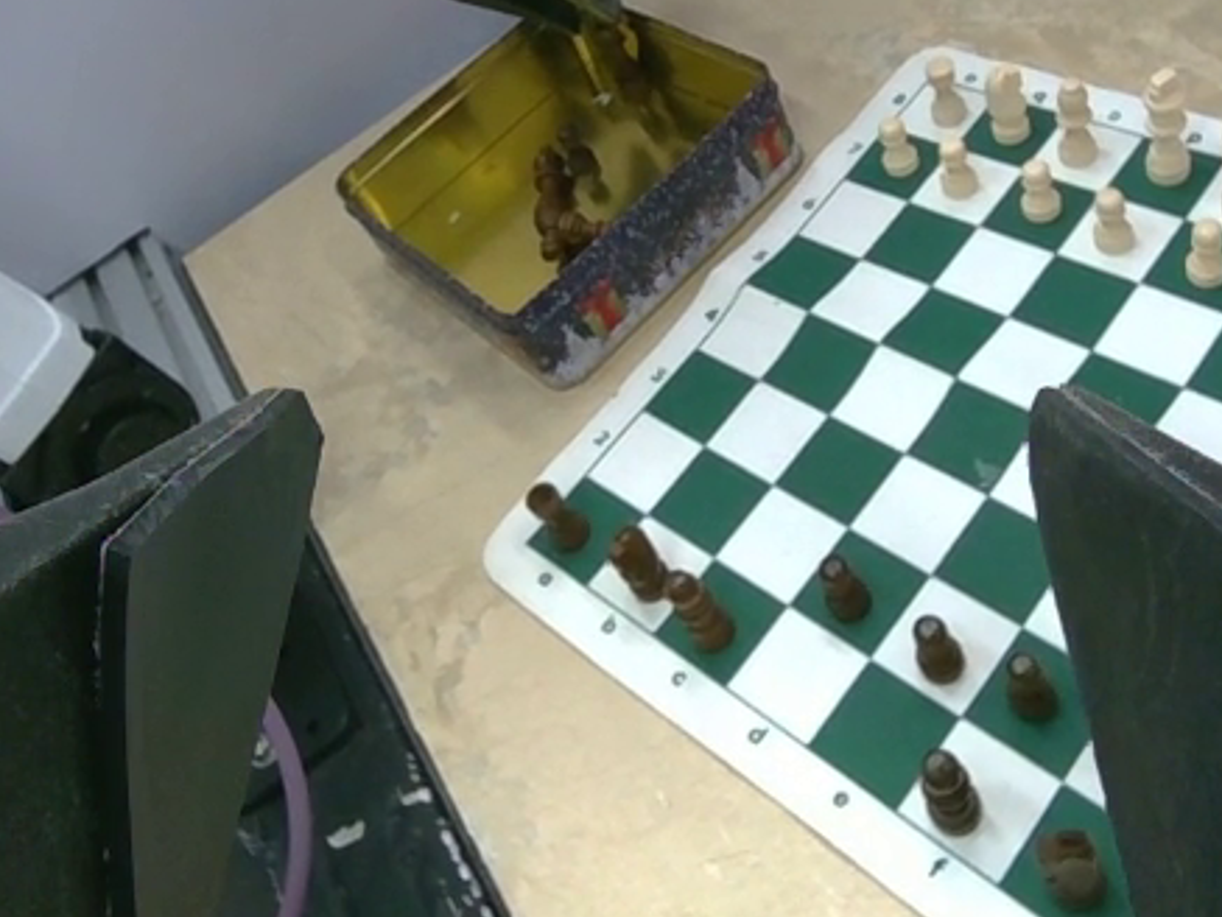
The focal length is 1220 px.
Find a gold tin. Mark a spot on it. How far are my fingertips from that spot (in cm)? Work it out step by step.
Where the fingertips would meet: pixel (669, 412), depth ≈ 15.0 cm
Gold tin: pixel (672, 102), depth ≈ 64.0 cm
Forward = object depth - fingertip depth = 64.0 - 15.0 = 49.0 cm
Right of the fingertips ≈ -0.4 cm
Down from the fingertips ≈ -11.3 cm
Straight-line distance = sqrt(forward^2 + right^2 + down^2) = sqrt(49.0^2 + (-0.4)^2 + (-11.3)^2) = 50.3 cm
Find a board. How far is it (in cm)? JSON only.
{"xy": [803, 437], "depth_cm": 48.6}
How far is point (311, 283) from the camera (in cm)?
66.0
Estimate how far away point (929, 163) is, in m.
0.56
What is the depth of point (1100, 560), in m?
0.12
